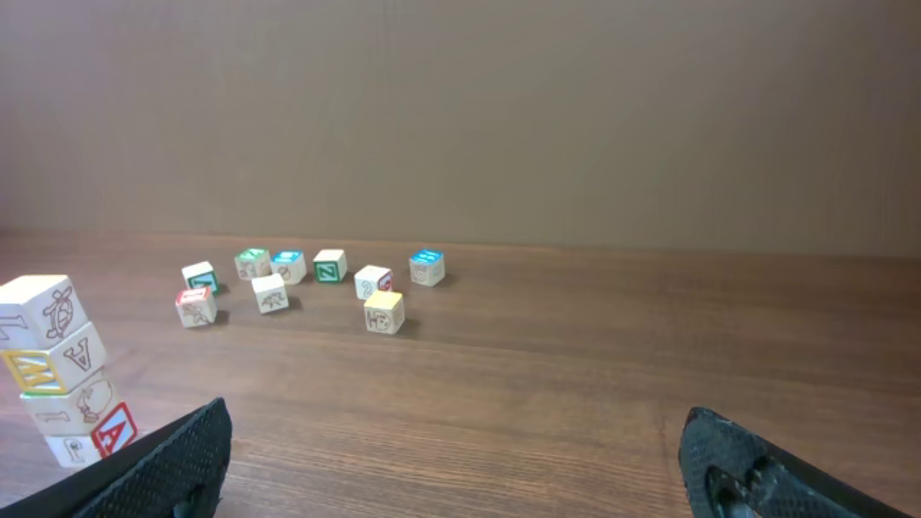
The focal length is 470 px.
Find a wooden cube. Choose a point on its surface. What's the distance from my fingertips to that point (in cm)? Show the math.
Where the fingertips would meet: at (455, 429), depth ≈ 9.5 cm
Wooden cube: at (43, 315), depth ≈ 24.8 cm
Ahead = object depth - fingertip depth = 24.8 - 9.5 = 15.3 cm
Right of the fingertips ≈ -22.1 cm
Down from the fingertips ≈ -0.4 cm
Distance = √(ahead² + right² + down²) = √(15.3² + (-22.1)² + (-0.4)²) = 26.9 cm
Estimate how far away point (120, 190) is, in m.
0.728
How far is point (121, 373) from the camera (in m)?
0.424
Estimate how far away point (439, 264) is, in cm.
54.5
